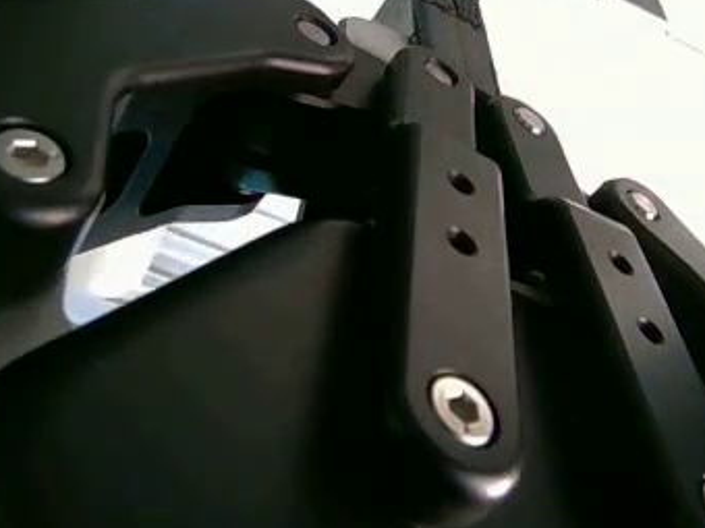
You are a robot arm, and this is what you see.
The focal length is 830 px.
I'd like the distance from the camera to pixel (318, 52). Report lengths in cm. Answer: 11.3
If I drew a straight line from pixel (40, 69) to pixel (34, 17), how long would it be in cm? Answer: 0.9
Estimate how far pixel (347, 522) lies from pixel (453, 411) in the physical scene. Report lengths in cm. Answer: 1.2
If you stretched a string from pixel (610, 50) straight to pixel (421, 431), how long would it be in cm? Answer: 36.0
